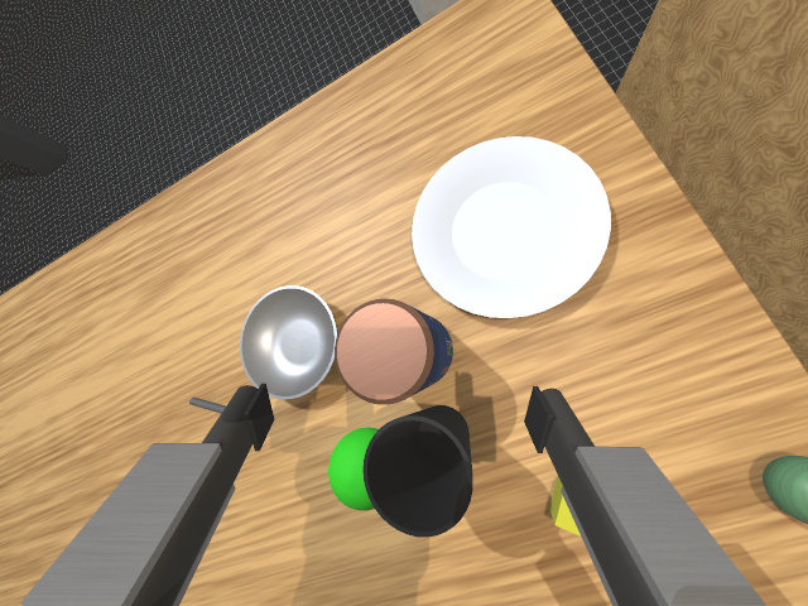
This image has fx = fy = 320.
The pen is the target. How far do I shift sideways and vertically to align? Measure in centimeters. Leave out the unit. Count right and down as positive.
[-23.1, +18.8]
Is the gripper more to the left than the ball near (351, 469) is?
no
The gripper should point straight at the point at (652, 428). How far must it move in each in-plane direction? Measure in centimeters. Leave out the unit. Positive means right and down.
[+20.6, +12.0]
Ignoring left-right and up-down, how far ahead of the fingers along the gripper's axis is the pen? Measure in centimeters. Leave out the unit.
18.9
